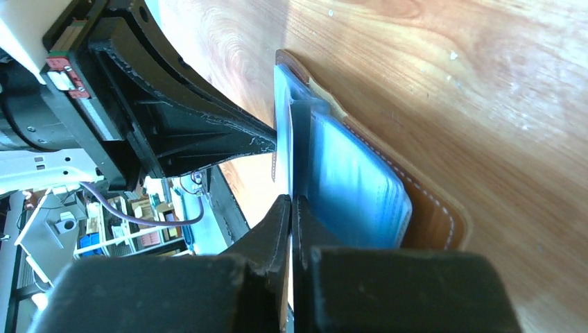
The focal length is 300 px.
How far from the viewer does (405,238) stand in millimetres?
104

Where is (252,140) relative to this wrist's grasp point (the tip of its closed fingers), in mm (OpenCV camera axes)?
(-20, -34, 52)

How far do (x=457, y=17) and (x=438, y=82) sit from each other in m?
0.020

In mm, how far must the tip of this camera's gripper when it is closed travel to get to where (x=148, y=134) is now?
87

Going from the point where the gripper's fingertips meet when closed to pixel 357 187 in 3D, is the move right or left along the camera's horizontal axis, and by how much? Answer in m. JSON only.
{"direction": "right", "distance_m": 0.031}

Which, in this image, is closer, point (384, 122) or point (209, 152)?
point (384, 122)

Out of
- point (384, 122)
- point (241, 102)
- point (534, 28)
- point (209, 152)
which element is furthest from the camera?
point (241, 102)

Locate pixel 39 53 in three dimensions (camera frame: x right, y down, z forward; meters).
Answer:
(-0.101, -0.045, 0.119)

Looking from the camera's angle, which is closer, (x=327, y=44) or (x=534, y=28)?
(x=534, y=28)

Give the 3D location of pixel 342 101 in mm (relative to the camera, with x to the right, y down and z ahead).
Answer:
(26, -31, 148)

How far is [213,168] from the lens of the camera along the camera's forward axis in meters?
0.442

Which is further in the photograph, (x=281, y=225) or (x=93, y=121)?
(x=93, y=121)

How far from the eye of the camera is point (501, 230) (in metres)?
0.092

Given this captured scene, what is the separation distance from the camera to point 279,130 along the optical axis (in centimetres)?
19.3

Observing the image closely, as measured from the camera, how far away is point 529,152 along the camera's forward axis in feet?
0.266

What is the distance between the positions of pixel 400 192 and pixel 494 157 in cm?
3.0

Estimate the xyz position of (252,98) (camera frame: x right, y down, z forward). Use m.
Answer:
(-0.033, -0.056, 0.255)

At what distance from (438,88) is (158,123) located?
150 millimetres

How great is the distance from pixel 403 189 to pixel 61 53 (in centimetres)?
13.7

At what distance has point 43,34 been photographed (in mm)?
121

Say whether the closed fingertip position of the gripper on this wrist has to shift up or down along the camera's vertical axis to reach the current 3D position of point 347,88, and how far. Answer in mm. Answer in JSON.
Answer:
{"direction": "up", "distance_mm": 55}

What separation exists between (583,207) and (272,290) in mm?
80

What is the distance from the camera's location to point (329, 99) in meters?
0.147

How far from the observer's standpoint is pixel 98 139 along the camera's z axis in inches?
5.88

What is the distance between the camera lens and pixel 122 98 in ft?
0.473

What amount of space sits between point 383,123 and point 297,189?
0.049 metres

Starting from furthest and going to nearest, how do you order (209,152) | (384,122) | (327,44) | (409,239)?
(209,152)
(327,44)
(384,122)
(409,239)
